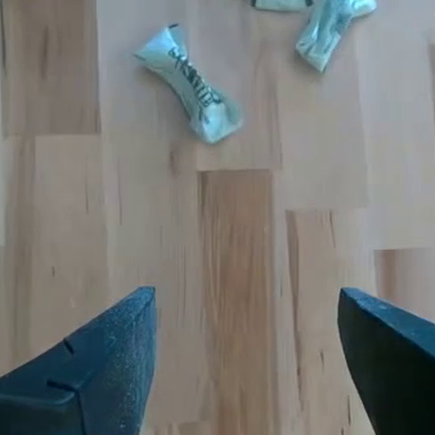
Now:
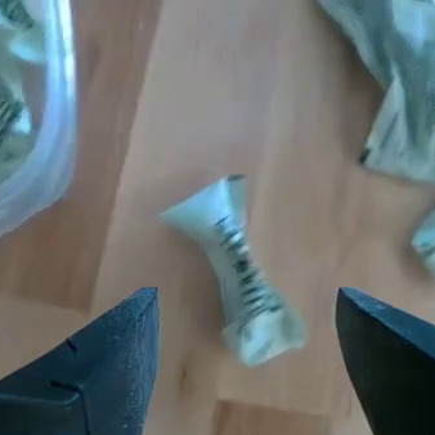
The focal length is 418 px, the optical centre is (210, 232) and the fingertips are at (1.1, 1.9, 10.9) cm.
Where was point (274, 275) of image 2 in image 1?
[214, 80]
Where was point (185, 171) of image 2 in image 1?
[139, 29]
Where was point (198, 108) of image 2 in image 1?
out of view
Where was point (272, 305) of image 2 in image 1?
[216, 98]
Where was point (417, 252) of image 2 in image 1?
[300, 53]
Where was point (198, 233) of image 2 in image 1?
[159, 61]
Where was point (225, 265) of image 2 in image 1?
[181, 81]
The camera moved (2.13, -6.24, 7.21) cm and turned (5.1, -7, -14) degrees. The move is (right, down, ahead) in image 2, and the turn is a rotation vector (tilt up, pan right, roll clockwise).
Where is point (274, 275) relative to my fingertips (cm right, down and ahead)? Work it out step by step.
Match in image 1: (214, 80)
Lens distortion: small
Corrected for the turn = (214, 80) rotated by (-5.1, 7, 14) degrees = (296, 130)
Shift in y = 130 - 275 = -145 px
Pixels from centre = 130 - 232 = -102 px
Depth = (focal length * move down - pixels from centre * move ahead) / shift = (418 * (-6.24) - (-102) * 7.21) / (-145) = (-2608.32 - (-735.42)) / (-145) = -1872.9 / (-145) = 12.9 cm
Right of the camera = (x - centre x) * depth / focal length = (274 - 210) * 12.9 / 418 = 2.0 cm
Down from the camera = (y - centre y) * depth / focal length = (275 - 232) * 12.9 / 418 = 1.3 cm
From the fingertips = (right, down, depth) - fingertips = (2.0, 1.3, 12.9) - (1.1, 1.9, 10.9) = (0.9, -0.6, 2.0) cm
Between the fingers? no
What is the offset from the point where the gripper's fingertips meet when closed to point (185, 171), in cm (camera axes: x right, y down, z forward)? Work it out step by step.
Match in image 1: (139, 29)
Lens distortion: small
Corrected for the turn = (139, 29) rotated by (-5.1, 7, 14) degrees = (236, 70)
Shift in y = 70 - 171 = -101 px
Pixels from centre = 70 - 232 = -162 px
Depth = (focal length * move down - pixels from centre * move ahead) / shift = (418 * (-6.24) - (-162) * 7.21) / (-101) = (-2608.32 - (-1168.02)) / (-101) = -1440.3 / (-101) = 14.3 cm
Right of the camera = (x - centre x) * depth / focal length = (185 - 210) * 14.3 / 418 = -0.9 cm
Down from the camera = (y - centre y) * depth / focal length = (171 - 232) * 14.3 / 418 = -2.1 cm
From the fingertips = (right, down, depth) - fingertips = (-0.9, -2.1, 14.3) - (1.1, 1.9, 10.9) = (-2.0, -4.0, 3.4) cm
Between the fingers? no
